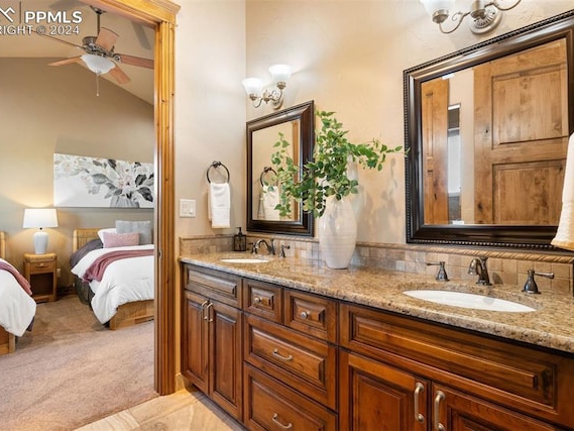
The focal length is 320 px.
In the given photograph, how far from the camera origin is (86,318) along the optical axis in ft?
12.0

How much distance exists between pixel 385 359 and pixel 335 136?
107 cm

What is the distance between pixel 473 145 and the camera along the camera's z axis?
1415 millimetres

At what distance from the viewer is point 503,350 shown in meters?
0.84

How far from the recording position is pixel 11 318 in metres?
2.60

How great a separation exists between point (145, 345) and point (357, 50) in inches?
113

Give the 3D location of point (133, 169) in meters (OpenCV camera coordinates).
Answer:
(-2.59, -0.78, 5.38)

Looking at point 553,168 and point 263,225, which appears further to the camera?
point 263,225

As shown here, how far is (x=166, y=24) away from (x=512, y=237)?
2311mm

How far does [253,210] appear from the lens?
2490 mm

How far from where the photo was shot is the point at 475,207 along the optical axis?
142 centimetres

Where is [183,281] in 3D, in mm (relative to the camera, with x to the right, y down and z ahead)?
(-697, 438, 2142)

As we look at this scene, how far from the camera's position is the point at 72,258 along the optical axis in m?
4.66

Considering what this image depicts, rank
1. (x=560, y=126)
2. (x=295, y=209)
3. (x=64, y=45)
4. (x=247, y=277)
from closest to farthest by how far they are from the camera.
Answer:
1. (x=560, y=126)
2. (x=247, y=277)
3. (x=295, y=209)
4. (x=64, y=45)

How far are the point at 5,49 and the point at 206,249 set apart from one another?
14.0ft

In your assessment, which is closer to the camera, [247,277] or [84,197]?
[247,277]

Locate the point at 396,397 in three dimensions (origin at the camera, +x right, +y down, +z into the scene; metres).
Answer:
(0.35, 0.58, 1.04)

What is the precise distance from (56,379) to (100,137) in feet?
12.9

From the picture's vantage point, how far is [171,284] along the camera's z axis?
213cm

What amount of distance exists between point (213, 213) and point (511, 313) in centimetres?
183

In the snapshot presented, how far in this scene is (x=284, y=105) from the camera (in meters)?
2.29

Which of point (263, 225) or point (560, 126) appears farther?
point (263, 225)

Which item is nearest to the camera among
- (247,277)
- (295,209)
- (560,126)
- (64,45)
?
(560,126)
